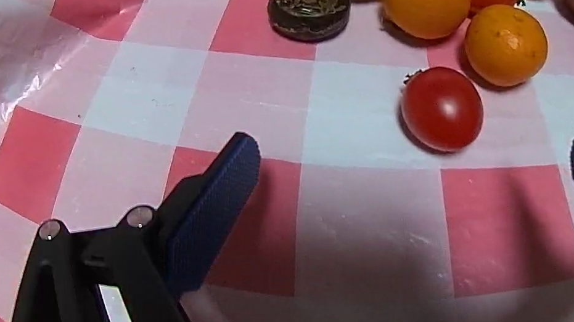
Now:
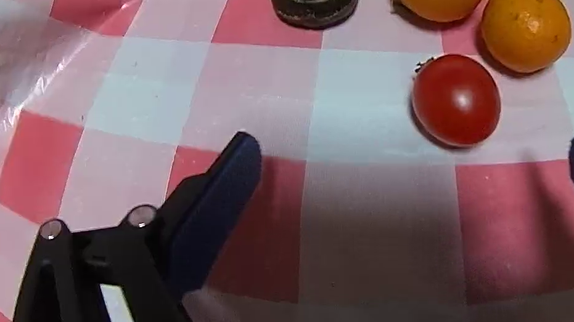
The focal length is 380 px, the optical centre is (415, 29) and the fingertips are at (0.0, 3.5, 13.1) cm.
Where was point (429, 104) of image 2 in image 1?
[417, 112]
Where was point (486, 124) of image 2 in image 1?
[470, 131]
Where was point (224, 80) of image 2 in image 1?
[221, 86]
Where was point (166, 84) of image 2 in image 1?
[164, 88]
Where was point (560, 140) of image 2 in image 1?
[538, 149]
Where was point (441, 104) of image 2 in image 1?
[428, 111]
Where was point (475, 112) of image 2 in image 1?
[460, 119]
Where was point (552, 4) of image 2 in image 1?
[530, 23]
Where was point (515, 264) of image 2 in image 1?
[499, 261]
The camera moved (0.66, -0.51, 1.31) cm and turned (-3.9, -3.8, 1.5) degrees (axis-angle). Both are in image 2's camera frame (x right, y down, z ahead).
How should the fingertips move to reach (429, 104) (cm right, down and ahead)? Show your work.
In image 1: (417, 112)
Lens distortion: small
Corrected for the turn = (417, 112) rotated by (3.9, 3.8, -1.5) degrees = (444, 85)
Parallax in y = 85 - 104 = -19 px
Pixels from centre = 85 - 29 = 56 px
Depth = (focal length * move down - pixels from centre * move ahead) / parallax = (380 * (-0.51) - 56 * 1.31) / (-19) = (-193.8 - 73.36) / (-19) = -267.16 / (-19) = 14.1 cm
Right of the camera = (x - centre x) * depth / focal length = (429 - 415) * 14.1 / 380 = 0.5 cm
Down from the camera = (y - centre y) * depth / focal length = (104 - 29) * 14.1 / 380 = 2.8 cm
From the fingertips = (right, down, depth) - fingertips = (0.5, 2.8, 14.1) - (0.0, 3.5, 13.1) = (0.5, -0.7, 1.0) cm
Between the fingers? maybe
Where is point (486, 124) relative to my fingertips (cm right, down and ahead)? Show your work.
In image 1: (470, 131)
Lens distortion: small
Corrected for the turn = (470, 131) rotated by (3.9, 3.8, -1.5) degrees = (497, 103)
Parallax in y = 103 - 124 = -21 px
Pixels from centre = 103 - 29 = 74 px
Depth = (focal length * move down - pixels from centre * move ahead) / parallax = (380 * (-0.51) - 74 * 1.31) / (-21) = (-193.8 - 96.94) / (-21) = -290.74 / (-21) = 13.8 cm
Right of the camera ≈ 2.7 cm
Down from the camera ≈ 3.6 cm
From the fingertips = (right, down, depth) - fingertips = (2.7, 3.6, 13.8) - (0.0, 3.5, 13.1) = (2.7, 0.1, 0.7) cm
Between the fingers? maybe
